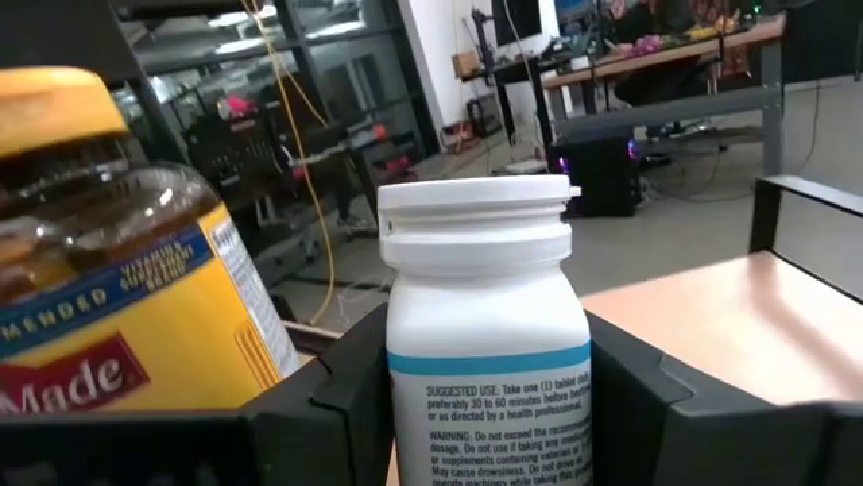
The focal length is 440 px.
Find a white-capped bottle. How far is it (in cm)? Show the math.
Position in the image: (482, 324)
Opposite edges: (385, 341), (589, 327)
Size in the image = √((589 - 385)² + (341 - 327)²) = 204 px
Actual size ≈ 3.6 cm
Distance = focal length × actual size / size in the image = 440 × 3.6 / 204 = 7.8 cm
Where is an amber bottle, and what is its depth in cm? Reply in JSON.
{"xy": [115, 257], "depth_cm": 9.4}
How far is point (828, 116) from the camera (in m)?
3.216
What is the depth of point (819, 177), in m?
2.429
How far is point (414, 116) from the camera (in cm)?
519.8
